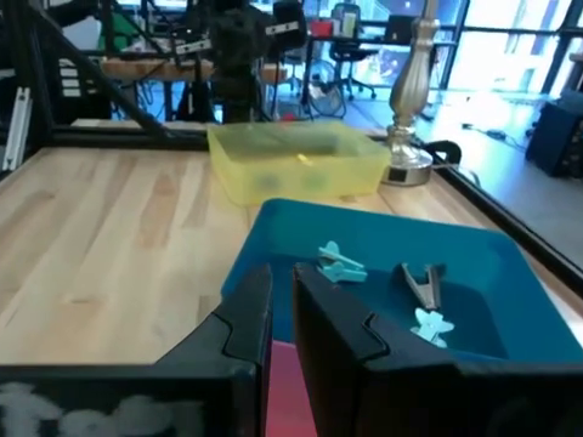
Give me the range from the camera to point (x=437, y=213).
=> That's 59.9 centimetres.
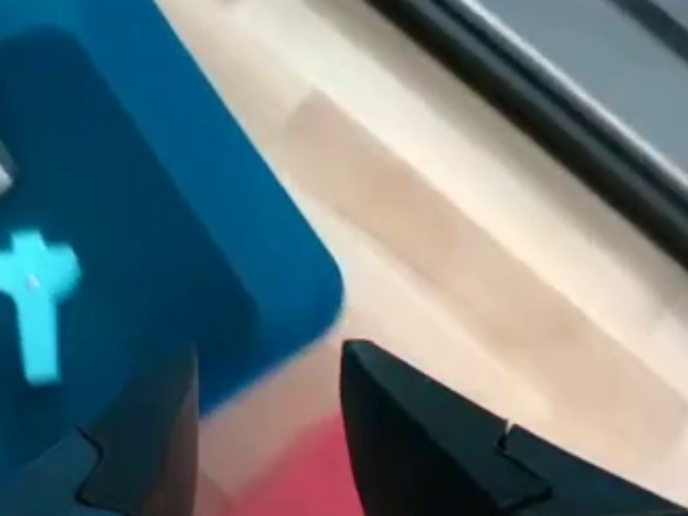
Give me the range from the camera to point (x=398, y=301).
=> That's 29.9 centimetres.
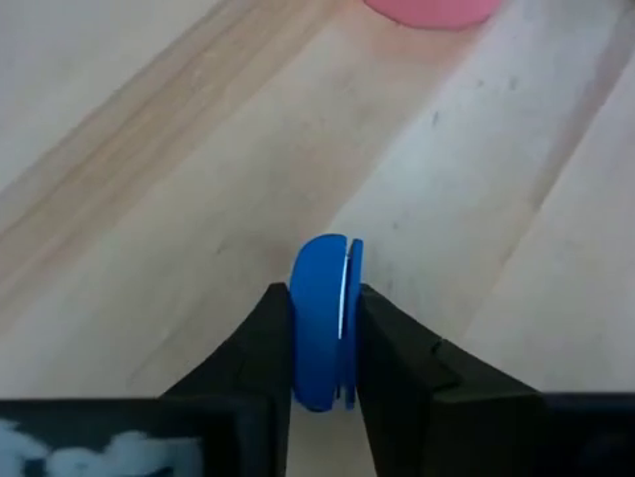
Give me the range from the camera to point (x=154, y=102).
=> That's 11.8 centimetres.
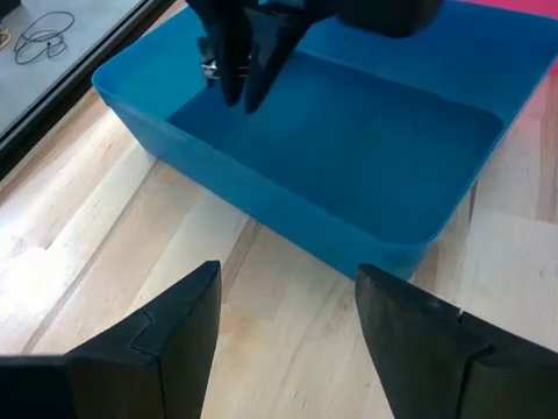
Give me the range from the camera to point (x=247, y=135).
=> That's 30.2 centimetres.
